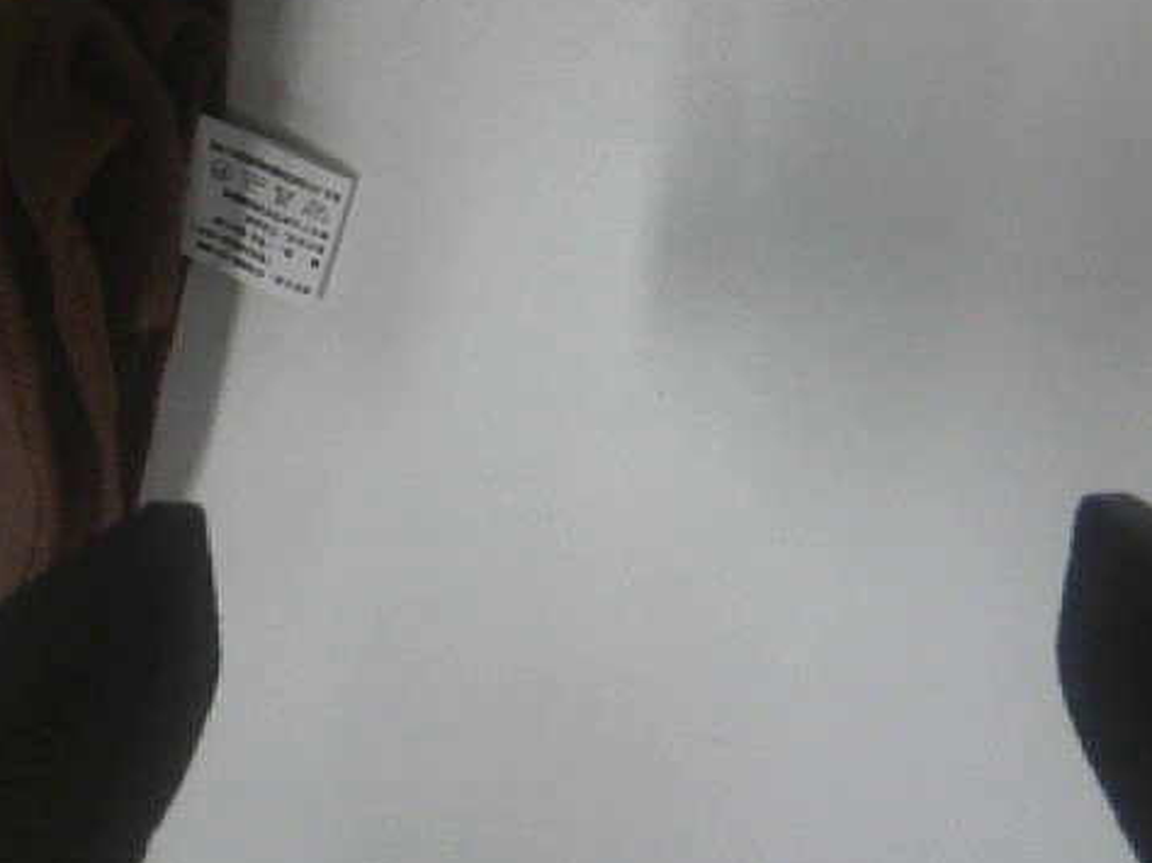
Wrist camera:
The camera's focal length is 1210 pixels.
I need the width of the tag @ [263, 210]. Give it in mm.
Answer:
29 millimeters
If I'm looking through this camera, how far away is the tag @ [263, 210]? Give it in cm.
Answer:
21.2 centimeters
